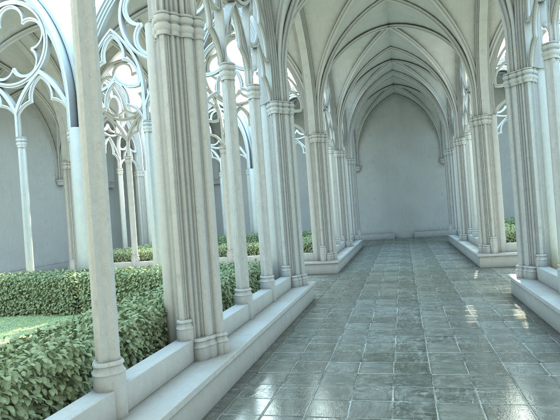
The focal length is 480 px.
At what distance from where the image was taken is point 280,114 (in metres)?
9.67

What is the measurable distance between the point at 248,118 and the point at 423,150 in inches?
544

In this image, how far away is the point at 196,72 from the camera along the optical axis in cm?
533

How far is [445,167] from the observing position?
21.5m

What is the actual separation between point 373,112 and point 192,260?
2275 centimetres

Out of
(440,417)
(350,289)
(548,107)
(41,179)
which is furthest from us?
(41,179)

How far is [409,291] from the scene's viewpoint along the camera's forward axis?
33.4 feet

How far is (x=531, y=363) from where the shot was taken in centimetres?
532

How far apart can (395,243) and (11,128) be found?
1739 centimetres

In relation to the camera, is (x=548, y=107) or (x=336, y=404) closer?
(x=336, y=404)

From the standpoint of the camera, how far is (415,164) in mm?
25843

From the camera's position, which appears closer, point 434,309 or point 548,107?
point 548,107

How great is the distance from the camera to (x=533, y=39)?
26.6ft

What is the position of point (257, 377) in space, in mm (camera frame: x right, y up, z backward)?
(-259, -1909, -5542)

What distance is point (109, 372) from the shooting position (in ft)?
12.2

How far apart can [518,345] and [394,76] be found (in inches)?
702

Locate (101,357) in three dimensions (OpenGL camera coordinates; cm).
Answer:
(-137, -113, -372)

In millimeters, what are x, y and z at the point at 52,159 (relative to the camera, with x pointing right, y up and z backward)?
(-10132, 2226, -21573)

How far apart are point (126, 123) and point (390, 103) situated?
13.9 m

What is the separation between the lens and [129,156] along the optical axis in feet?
52.0

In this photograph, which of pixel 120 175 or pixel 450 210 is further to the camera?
pixel 450 210

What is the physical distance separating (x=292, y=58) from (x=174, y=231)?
10.1m

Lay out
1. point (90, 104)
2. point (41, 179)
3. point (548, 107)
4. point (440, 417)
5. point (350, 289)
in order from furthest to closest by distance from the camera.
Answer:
point (41, 179), point (350, 289), point (548, 107), point (440, 417), point (90, 104)
